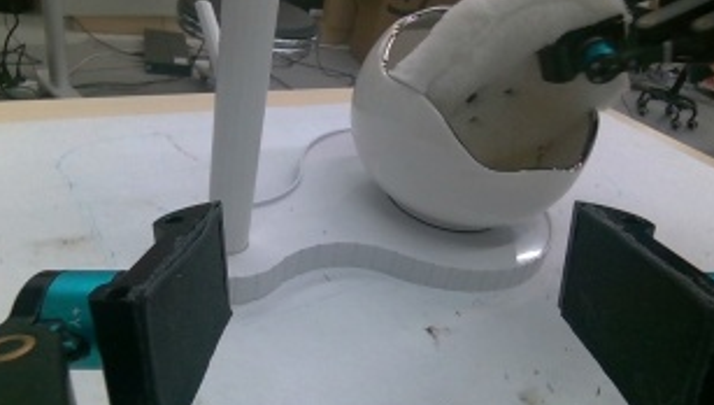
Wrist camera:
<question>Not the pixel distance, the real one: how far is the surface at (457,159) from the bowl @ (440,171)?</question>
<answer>1.1 centimeters</answer>
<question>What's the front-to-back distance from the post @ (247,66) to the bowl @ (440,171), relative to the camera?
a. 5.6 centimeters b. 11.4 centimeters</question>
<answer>a. 5.6 centimeters</answer>
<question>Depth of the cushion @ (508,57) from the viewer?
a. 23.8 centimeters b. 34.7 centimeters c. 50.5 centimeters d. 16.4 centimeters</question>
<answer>a. 23.8 centimeters</answer>
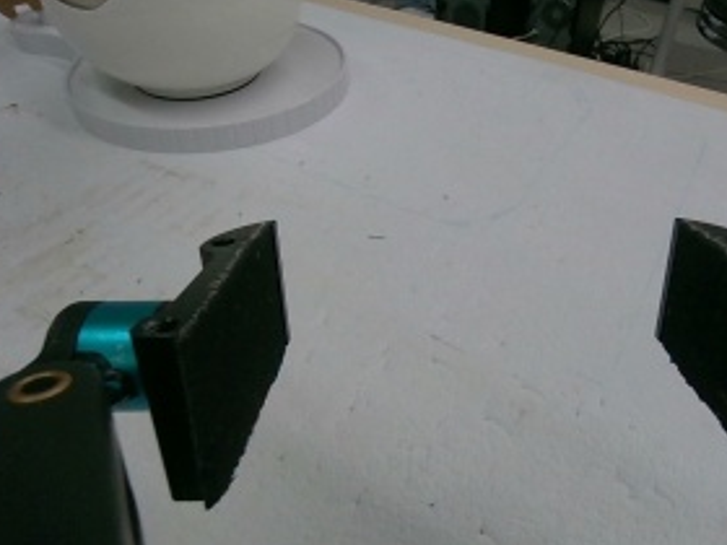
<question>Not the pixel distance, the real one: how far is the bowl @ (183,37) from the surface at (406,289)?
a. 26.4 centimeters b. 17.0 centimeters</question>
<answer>b. 17.0 centimeters</answer>
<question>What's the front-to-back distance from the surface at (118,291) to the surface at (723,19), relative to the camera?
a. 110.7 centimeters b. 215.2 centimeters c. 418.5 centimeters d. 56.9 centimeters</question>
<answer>d. 56.9 centimeters</answer>
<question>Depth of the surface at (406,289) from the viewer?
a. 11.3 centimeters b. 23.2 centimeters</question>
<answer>b. 23.2 centimeters</answer>
